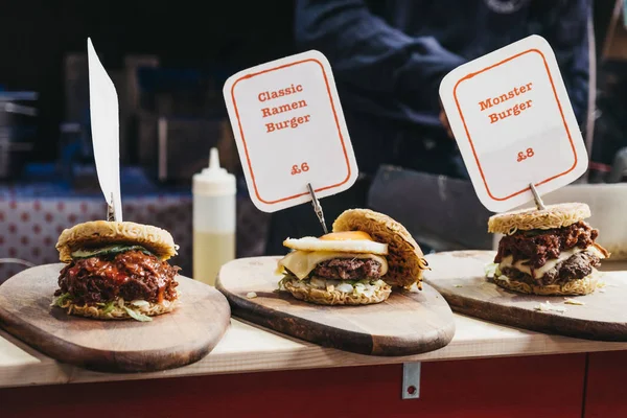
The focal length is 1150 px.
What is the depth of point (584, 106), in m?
2.02
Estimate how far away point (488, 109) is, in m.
1.21
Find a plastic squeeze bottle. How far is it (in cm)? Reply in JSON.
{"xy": [213, 219], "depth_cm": 147.3}
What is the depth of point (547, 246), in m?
1.19
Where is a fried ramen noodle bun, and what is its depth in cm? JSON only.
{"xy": [118, 309], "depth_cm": 105.1}
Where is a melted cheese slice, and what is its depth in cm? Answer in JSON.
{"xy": [318, 257], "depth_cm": 114.3}
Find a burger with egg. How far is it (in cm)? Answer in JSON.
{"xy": [352, 261], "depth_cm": 114.0}
